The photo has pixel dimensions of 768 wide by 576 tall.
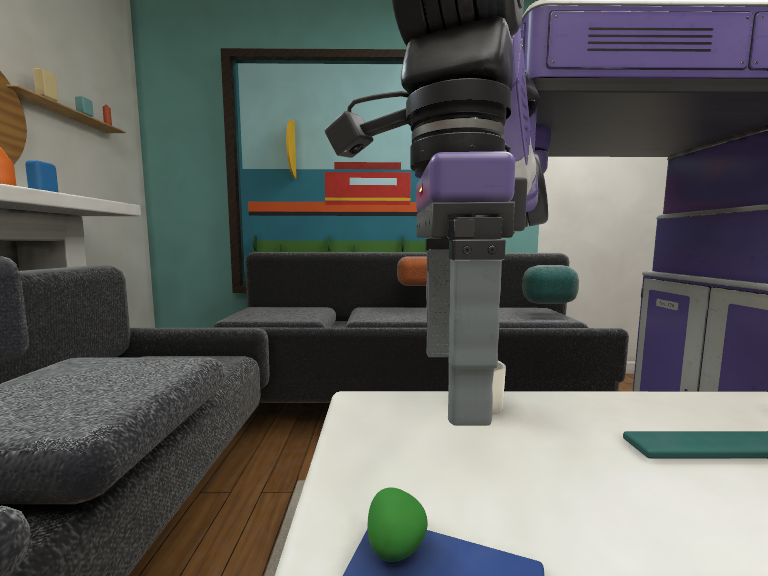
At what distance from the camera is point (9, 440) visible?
730mm

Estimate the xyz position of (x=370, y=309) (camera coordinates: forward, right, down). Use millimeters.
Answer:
(2327, -87, 138)

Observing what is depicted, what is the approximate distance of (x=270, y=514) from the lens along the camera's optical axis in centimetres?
140.3

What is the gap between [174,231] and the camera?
2.728 metres

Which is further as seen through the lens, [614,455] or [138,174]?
[138,174]

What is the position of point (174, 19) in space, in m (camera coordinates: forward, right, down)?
(2.545, -1.472, -1.887)

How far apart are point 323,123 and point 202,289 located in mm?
1539

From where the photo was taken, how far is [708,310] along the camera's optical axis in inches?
36.45

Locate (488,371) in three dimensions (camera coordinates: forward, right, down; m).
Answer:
(0.203, 0.059, 0.047)

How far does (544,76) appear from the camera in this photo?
62.6 centimetres

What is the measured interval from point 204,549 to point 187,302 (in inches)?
77.13

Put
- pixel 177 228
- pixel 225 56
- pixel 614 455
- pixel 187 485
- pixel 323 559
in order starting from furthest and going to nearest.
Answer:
pixel 177 228, pixel 225 56, pixel 187 485, pixel 614 455, pixel 323 559

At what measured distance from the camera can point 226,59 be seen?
2500 mm

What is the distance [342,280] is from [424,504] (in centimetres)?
211.5

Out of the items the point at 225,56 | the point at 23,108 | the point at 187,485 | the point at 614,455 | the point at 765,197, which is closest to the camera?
the point at 614,455

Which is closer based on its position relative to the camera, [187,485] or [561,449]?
[561,449]

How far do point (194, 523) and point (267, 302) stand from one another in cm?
135.5

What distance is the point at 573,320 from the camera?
6.604ft

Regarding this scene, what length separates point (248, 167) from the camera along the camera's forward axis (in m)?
2.605

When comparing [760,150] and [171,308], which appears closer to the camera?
[760,150]

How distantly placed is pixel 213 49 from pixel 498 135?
310.8 cm

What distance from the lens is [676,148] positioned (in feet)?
3.316

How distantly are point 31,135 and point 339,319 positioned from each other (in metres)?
1.890
